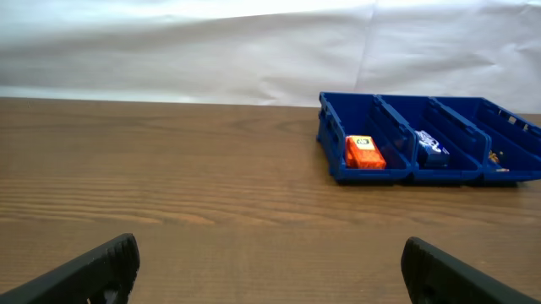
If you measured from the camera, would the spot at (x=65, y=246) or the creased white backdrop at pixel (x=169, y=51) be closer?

The spot at (x=65, y=246) is closer to the camera.

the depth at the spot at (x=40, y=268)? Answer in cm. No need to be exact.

About 26 centimeters from the camera.

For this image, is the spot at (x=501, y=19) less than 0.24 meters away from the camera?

no

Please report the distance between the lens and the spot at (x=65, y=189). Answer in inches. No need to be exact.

Maybe 14 inches.

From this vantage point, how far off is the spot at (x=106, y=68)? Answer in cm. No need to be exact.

Roughly 56 centimeters.

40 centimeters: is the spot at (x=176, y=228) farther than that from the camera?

no

